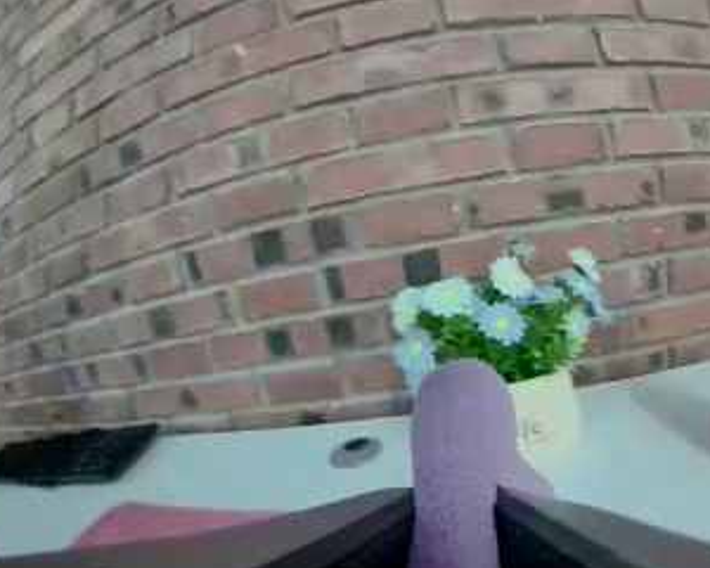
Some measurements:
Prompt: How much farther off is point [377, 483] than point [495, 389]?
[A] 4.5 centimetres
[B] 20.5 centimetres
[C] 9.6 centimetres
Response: B

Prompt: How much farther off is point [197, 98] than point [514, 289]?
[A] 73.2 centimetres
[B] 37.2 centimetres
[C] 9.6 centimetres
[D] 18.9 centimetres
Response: D

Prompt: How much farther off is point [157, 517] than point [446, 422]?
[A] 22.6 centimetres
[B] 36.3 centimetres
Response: A

